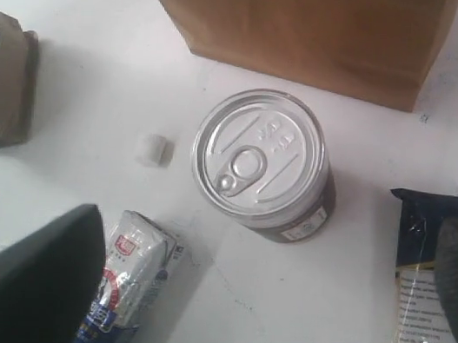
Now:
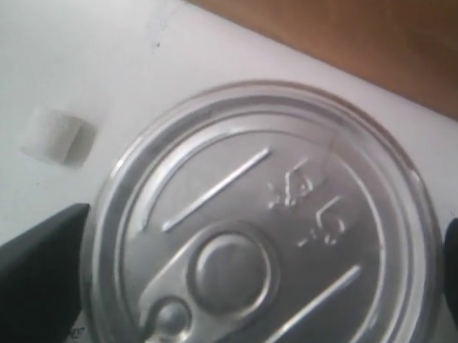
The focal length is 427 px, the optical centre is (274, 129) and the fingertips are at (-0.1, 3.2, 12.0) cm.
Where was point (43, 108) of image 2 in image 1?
[144, 133]
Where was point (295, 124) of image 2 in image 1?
[266, 105]
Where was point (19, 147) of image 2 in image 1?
[134, 157]
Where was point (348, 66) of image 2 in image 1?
[317, 84]
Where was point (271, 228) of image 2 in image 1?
[261, 146]
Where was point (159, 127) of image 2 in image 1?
[212, 114]
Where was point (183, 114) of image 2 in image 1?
[221, 108]
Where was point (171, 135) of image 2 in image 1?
[218, 116]
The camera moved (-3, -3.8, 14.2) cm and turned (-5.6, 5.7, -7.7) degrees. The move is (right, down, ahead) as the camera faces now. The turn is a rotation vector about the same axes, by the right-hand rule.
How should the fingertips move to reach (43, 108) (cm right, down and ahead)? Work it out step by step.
In image 1: (144, 133)
Lens distortion: small
With the camera's turn undone = (144, 133) rotated by (5.6, -5.7, 7.7) degrees = (99, 69)
Disparity in x = 99 - 43 = 56 px
Pixels from centre = 99 - 274 = -175 px
Depth = (focal length * move right - pixels from centre * move ahead) / disparity = (427 * (-3) - (-175) * 14.2) / 56 = (-1281 - (-2485)) / 56 = 1204 / 56 = 21.5 cm
Right of the camera ~ -11.5 cm
Down from the camera ~ -1.1 cm
Offset = (right, down, depth) - fingertips = (-11.5, -1.1, 21.5) - (-0.1, 3.2, 12.0) = (-11.4, -4.3, 9.5) cm
Between the fingers? no
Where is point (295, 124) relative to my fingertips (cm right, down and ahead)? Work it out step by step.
In image 1: (266, 105)
Lens distortion: small
With the camera's turn undone = (266, 105) rotated by (5.6, -5.7, 7.7) degrees = (229, 59)
Disparity in x = 229 - 295 = -66 px
Pixels from centre = 229 - 274 = -45 px
Depth = (focal length * move right - pixels from centre * move ahead) / disparity = (427 * (-3) - (-45) * 14.2) / (-66) = (-1281 - (-639)) / (-66) = -642 / (-66) = 9.7 cm
Right of the camera = (x - centre x) * depth / focal length = (295 - 274) * 9.7 / 427 = 0.5 cm
Down from the camera = (y - centre y) * depth / focal length = (124 - 129) * 9.7 / 427 = -0.1 cm
Offset = (right, down, depth) - fingertips = (0.5, -0.1, 9.7) - (-0.1, 3.2, 12.0) = (0.6, -3.3, -2.3) cm
Between the fingers? no
